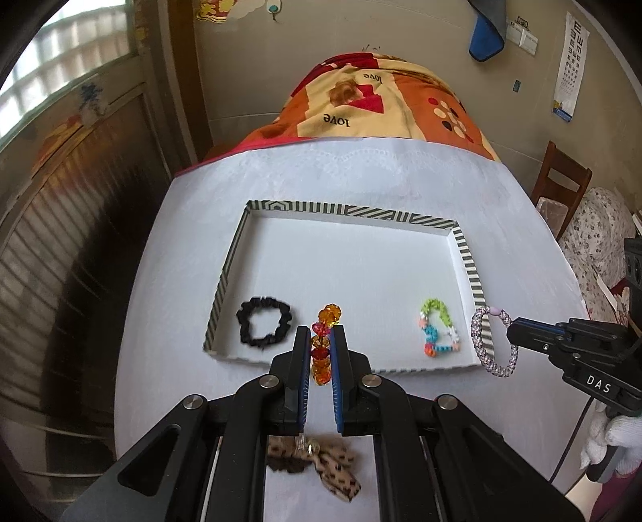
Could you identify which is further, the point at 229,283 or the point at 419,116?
the point at 419,116

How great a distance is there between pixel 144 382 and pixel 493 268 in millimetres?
544

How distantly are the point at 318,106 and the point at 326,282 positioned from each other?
38.4 centimetres

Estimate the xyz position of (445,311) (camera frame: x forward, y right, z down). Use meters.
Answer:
(0.294, 0.165, 0.055)

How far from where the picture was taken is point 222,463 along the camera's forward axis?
0.142 ft

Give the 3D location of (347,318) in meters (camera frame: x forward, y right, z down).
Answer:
(0.290, 0.032, 0.058)

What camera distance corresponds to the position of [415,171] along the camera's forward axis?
1.329ft

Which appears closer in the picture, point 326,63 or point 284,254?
point 284,254

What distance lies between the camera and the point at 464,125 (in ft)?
1.613

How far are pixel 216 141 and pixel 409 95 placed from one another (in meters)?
0.618

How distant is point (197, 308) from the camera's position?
283 mm

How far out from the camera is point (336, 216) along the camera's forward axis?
1.199ft

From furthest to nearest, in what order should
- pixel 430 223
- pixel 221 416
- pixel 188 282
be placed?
pixel 430 223 > pixel 188 282 > pixel 221 416

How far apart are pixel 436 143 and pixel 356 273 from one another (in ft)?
1.113

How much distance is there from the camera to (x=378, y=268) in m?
0.333

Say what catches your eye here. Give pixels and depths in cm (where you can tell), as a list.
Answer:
- leopard-print bow [317,462]: 17.5 cm
- multicoloured bead bracelet [437,333]
- striped tray [345,211]: 35.6 cm
- black scrunchie [263,326]: 27.7 cm
- patterned blanket [381,105]: 43.5 cm
- wooden chair [562,181]

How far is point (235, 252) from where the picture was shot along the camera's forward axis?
0.312 meters

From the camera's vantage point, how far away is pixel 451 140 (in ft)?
1.425
